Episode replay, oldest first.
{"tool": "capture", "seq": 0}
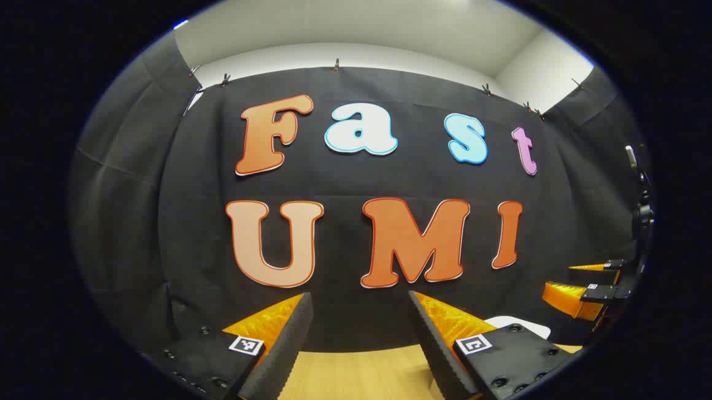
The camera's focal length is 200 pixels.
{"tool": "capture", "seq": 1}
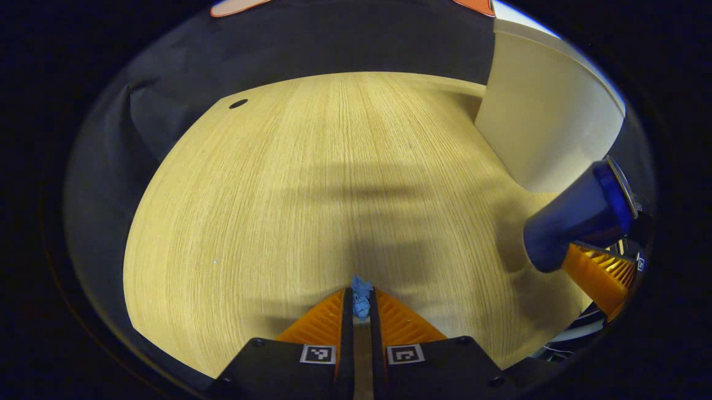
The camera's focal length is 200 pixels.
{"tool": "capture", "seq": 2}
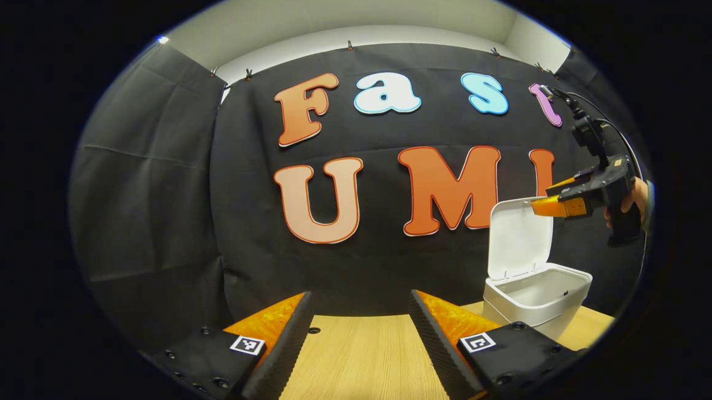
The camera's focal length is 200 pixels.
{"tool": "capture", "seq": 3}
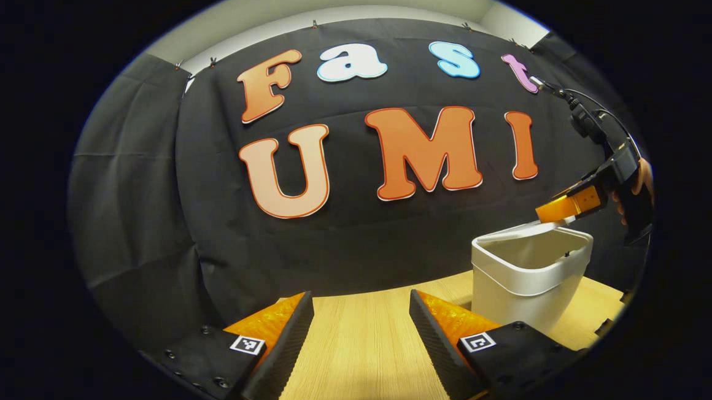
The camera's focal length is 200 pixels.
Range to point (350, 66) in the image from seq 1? approximately 362 millimeters
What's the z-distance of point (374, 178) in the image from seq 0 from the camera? approximately 566 millimeters
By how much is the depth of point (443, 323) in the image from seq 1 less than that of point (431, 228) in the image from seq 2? 453 millimeters
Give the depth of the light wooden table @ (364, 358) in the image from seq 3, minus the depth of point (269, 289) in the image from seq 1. 155 millimeters
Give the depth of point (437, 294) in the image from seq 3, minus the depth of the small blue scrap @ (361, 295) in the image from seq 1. 400 millimeters
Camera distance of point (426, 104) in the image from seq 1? approximately 282 millimeters
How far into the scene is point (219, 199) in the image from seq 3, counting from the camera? approximately 555 millimeters
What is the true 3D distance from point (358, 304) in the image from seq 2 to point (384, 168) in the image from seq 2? approximately 539 millimeters
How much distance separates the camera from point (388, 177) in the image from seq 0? approximately 569 millimeters
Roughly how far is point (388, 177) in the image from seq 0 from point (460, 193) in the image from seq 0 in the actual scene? approximately 247 millimeters
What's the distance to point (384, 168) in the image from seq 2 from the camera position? approximately 586 millimeters
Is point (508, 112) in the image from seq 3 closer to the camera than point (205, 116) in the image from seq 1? no
